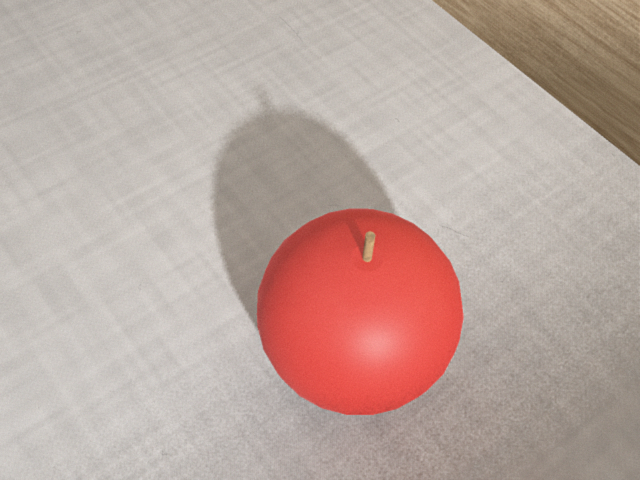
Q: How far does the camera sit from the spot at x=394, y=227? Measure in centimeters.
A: 21.8
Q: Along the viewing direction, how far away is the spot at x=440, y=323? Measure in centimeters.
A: 20.9
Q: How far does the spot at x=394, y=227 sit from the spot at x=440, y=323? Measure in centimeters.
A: 2.9
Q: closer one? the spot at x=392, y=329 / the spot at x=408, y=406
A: spot at x=392, y=329
